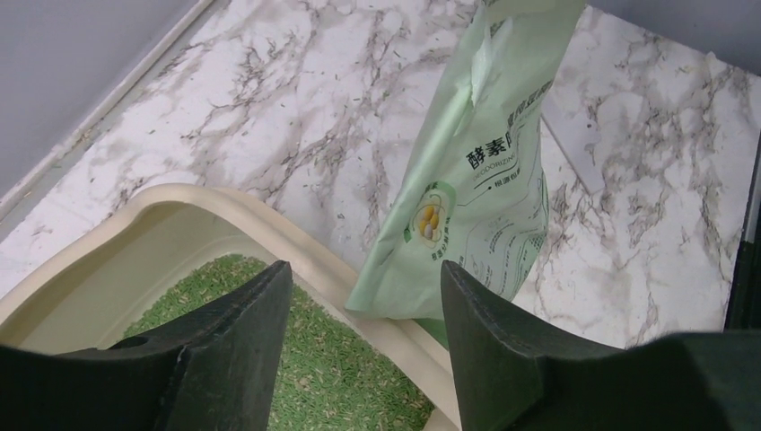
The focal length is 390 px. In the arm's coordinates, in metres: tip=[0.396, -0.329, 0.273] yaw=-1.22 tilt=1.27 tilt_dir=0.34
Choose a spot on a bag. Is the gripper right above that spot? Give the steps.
Bag: at (466, 219)
Going straight down, the gripper lands at: (363, 299)
Offset right in the picture ≈ 0.066 m
Offset up in the picture ≈ 0.059 m
Picture right, in the arm's axes = (cos(yaw), sin(yaw)) = (cos(-1.22), sin(-1.22)) = (0.344, -0.939)
Picture up, in the arm's axes = (-sin(yaw), cos(yaw)) = (0.939, 0.344)
Move = offset right × picture right + offset up × picture up = 0.066 × (0.344, -0.939) + 0.059 × (0.939, 0.344) = (0.078, -0.042) m
Goal = tip + move = (0.396, -0.329) + (0.078, -0.042) = (0.474, -0.371) m
Distance to move = √(0.078² + (-0.042)²) = 0.089 m
Lined up (within 0.02 m)? 0.089 ≥ 0.02, so no
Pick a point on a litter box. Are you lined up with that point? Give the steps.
Litter box: at (183, 224)
Going straight down, the gripper lands at: (363, 299)
Offset right in the picture ≈ -0.160 m
Offset up in the picture ≈ 0.090 m
Picture right, in the arm's axes = (cos(yaw), sin(yaw)) = (cos(-1.22), sin(-1.22)) = (0.344, -0.939)
Picture up, in the arm's axes = (-sin(yaw), cos(yaw)) = (0.939, 0.344)
Move = offset right × picture right + offset up × picture up = -0.160 × (0.344, -0.939) + 0.090 × (0.939, 0.344) = (0.029, 0.181) m
Goal = tip + move = (0.396, -0.329) + (0.029, 0.181) = (0.425, -0.148) m
Distance to move = √(0.029² + 0.181²) = 0.183 m
Lined up (within 0.02 m)? 0.183 ≥ 0.02, so no
